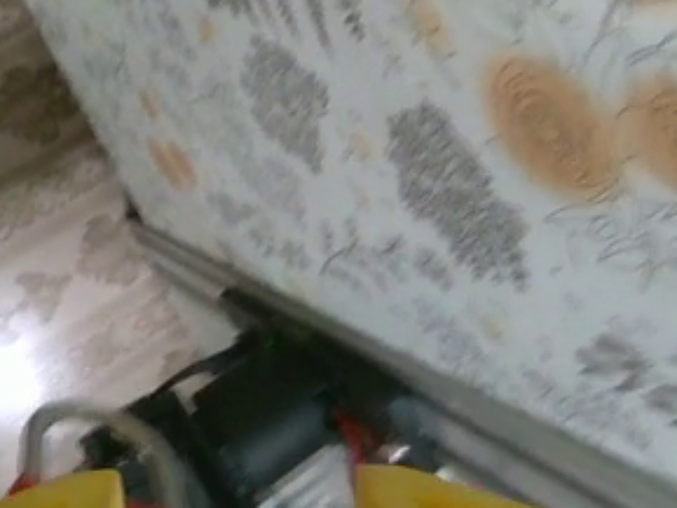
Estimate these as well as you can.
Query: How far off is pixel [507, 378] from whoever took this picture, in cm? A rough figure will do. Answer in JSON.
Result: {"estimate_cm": 32}
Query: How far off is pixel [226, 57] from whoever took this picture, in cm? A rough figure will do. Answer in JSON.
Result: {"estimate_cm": 36}
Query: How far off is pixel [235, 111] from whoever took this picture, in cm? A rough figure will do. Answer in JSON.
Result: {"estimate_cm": 39}
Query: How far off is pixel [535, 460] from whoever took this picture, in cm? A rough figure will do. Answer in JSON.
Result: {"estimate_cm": 34}
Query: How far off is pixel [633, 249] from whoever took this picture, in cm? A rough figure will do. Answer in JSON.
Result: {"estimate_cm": 22}
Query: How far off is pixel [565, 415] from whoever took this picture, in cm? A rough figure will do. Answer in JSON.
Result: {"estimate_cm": 30}
